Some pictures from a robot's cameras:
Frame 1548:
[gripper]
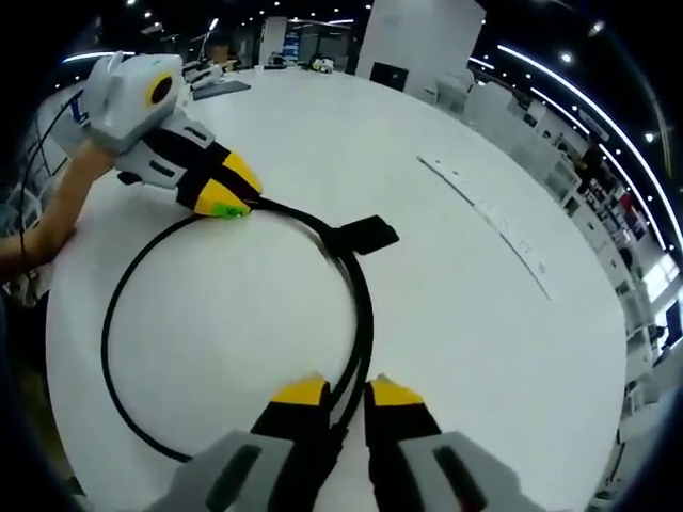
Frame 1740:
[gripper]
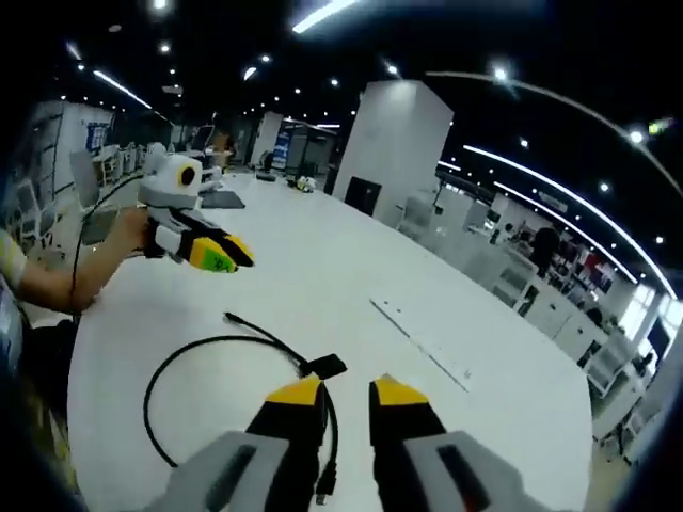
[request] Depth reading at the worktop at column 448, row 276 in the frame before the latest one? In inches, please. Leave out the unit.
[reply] 7.3
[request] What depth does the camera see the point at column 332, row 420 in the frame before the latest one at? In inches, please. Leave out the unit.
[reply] 4.1
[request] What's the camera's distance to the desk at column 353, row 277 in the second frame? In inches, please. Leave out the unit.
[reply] 21.8
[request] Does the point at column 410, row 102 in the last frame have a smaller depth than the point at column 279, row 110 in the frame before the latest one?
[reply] no
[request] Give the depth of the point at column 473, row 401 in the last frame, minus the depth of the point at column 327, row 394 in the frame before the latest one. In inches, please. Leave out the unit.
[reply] 7.5
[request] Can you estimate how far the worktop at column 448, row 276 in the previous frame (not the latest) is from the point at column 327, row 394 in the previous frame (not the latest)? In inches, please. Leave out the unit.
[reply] 5.7
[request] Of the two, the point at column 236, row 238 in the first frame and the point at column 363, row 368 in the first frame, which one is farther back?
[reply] point at column 236, row 238 in the first frame
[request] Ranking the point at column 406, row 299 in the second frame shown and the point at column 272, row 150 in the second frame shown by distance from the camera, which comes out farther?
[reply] point at column 272, row 150 in the second frame shown
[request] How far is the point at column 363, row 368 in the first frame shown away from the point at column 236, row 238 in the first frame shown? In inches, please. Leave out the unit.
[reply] 5.4
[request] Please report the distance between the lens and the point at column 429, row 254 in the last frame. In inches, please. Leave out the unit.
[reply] 37.7
